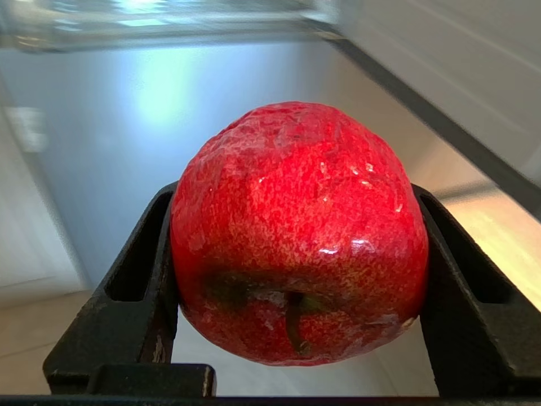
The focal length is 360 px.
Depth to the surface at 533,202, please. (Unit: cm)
Approximately 37.0 cm.
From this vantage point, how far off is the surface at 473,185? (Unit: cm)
Approximately 164.6 cm.
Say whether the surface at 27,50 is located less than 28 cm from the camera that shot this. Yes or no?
No.
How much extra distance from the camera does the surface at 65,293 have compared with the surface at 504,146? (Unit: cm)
Approximately 72.9 cm.
